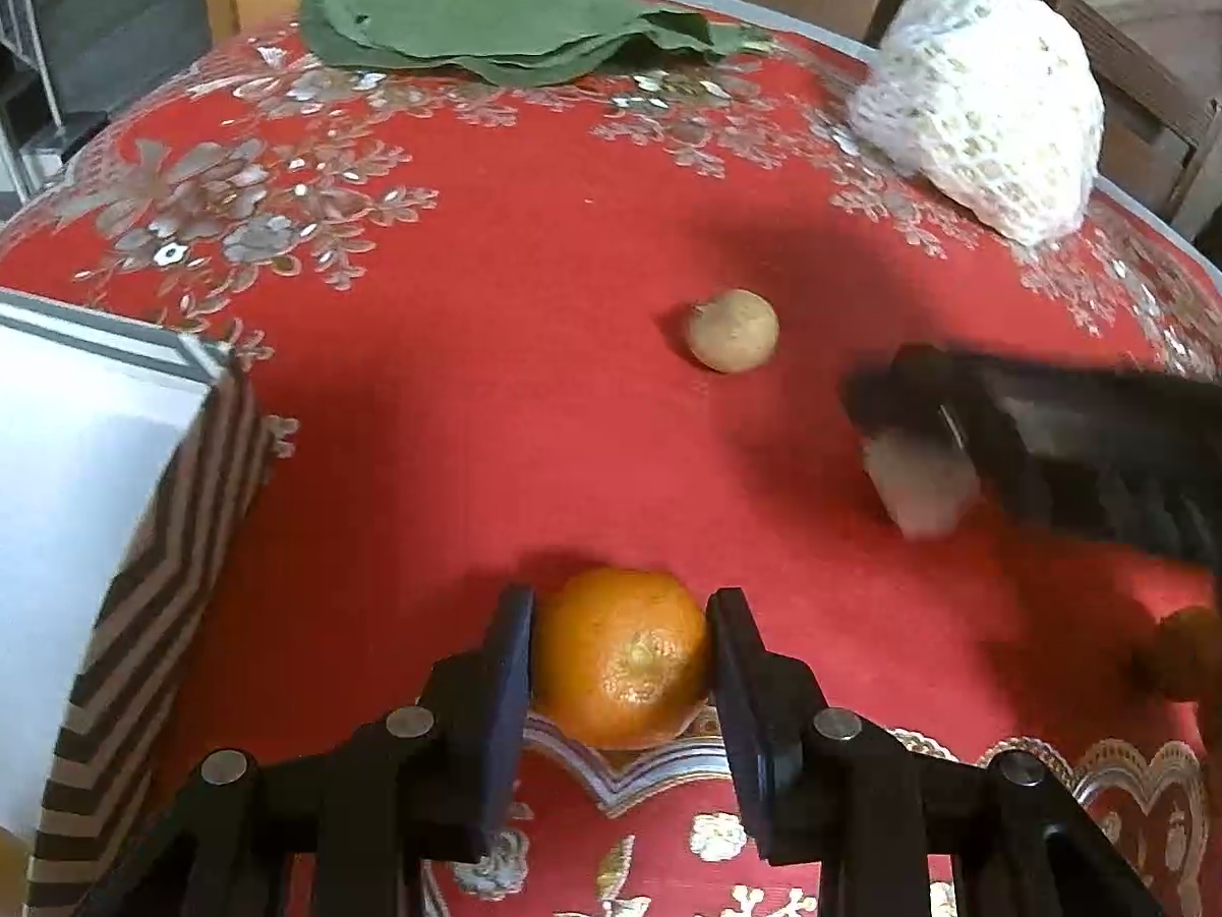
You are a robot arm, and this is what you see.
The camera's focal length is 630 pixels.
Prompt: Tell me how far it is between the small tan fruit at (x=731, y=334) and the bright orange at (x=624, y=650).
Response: 96 millimetres

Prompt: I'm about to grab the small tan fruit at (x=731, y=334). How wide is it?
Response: 26 millimetres

